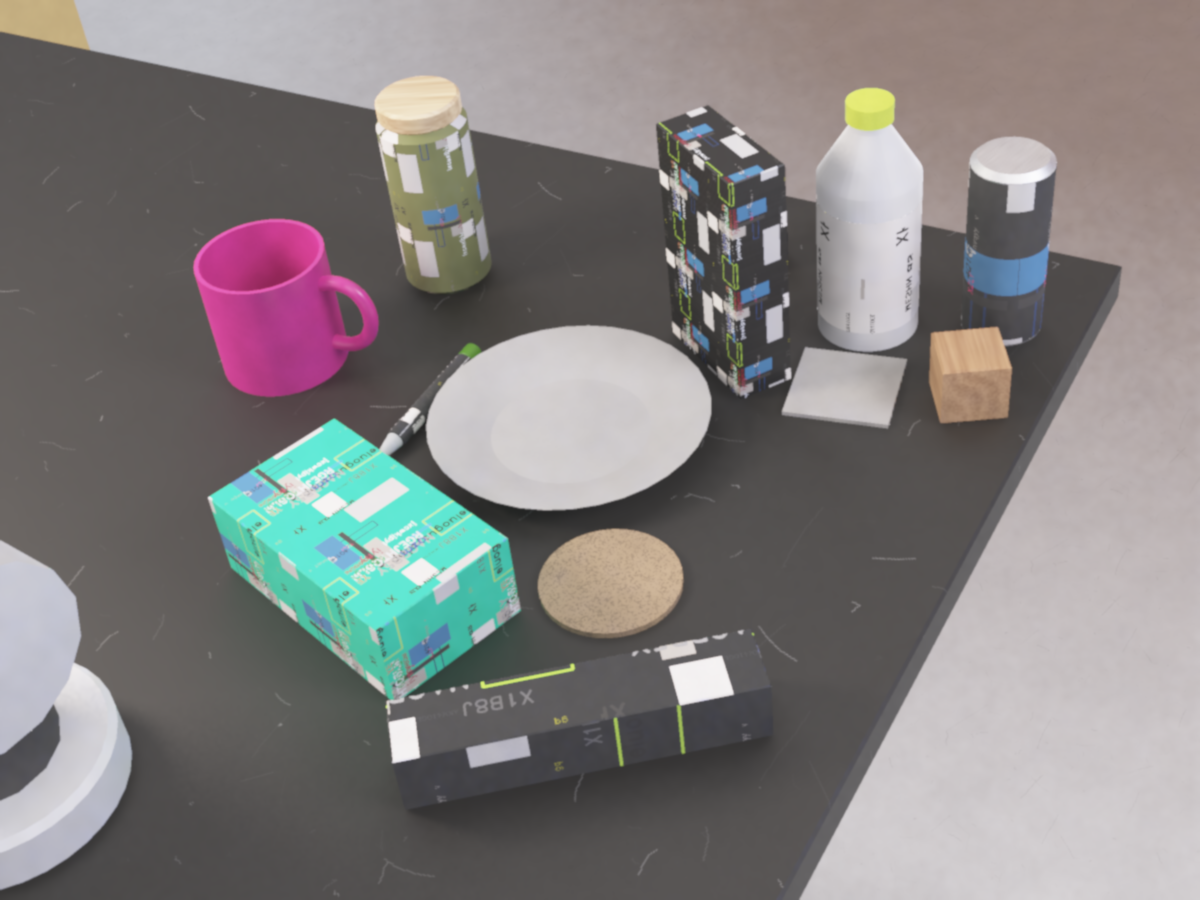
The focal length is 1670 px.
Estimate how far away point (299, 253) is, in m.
1.173
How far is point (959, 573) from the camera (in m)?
0.973
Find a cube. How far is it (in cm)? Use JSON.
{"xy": [969, 375], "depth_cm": 103.8}
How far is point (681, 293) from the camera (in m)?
1.124
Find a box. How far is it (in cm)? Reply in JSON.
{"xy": [726, 248], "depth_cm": 103.2}
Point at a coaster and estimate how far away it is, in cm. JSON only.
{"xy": [610, 583], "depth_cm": 98.0}
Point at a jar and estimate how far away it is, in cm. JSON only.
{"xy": [433, 184], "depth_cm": 115.8}
